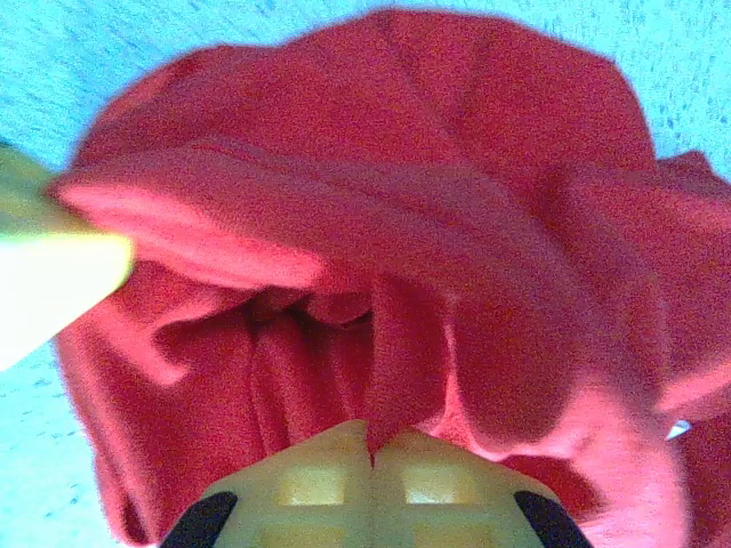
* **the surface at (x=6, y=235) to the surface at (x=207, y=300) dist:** 60 millimetres
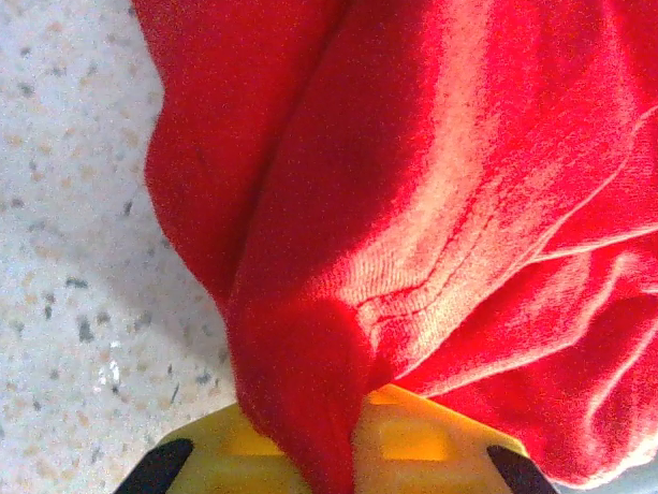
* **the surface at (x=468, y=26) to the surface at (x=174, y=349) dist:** 94 millimetres
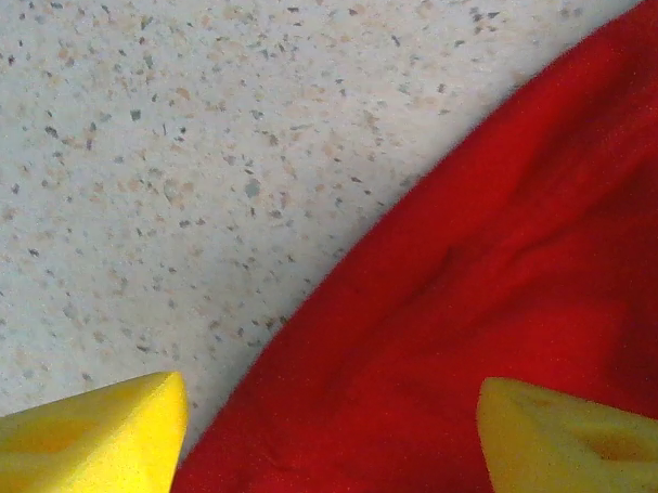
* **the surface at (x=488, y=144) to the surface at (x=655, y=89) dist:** 42 millimetres
